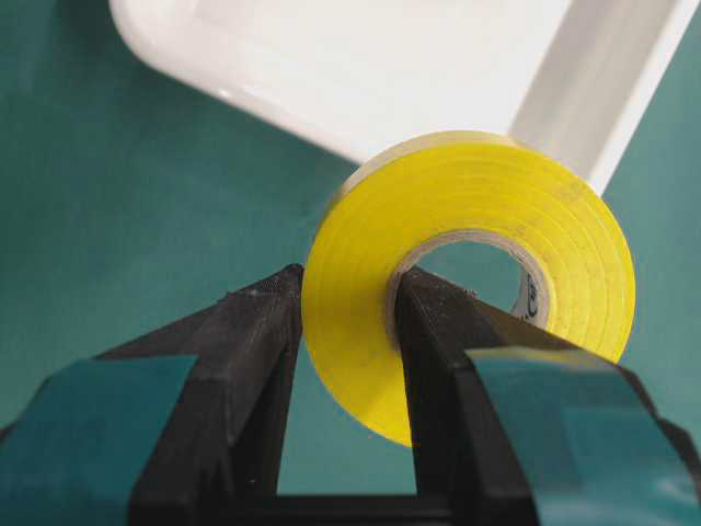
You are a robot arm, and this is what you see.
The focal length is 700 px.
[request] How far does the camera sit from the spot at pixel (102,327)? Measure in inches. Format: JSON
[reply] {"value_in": 13.5}
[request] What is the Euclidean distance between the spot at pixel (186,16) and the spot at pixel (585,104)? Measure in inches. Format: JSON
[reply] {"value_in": 7.2}
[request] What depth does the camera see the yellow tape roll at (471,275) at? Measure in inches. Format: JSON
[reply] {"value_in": 13.3}
